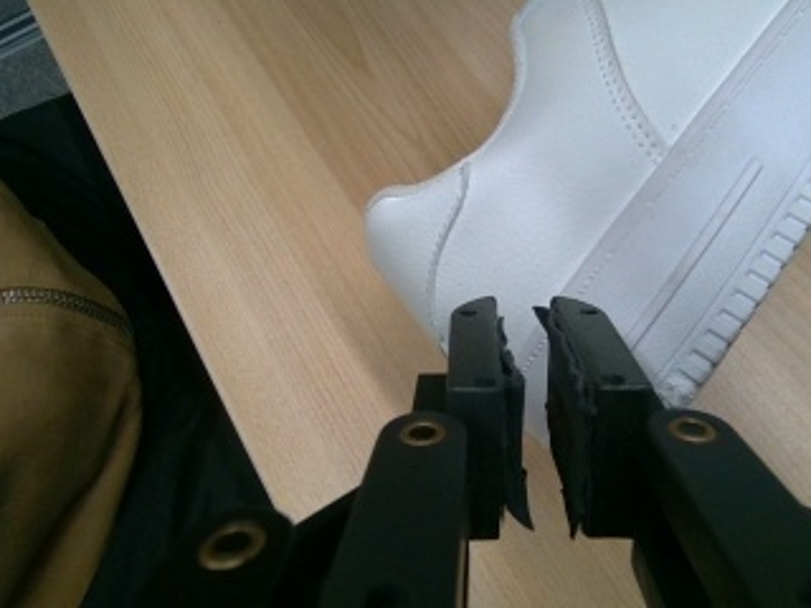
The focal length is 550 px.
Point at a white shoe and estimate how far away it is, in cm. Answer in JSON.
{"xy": [639, 196], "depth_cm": 12.6}
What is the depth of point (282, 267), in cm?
22.1
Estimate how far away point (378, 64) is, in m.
0.251
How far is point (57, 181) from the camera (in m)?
0.343
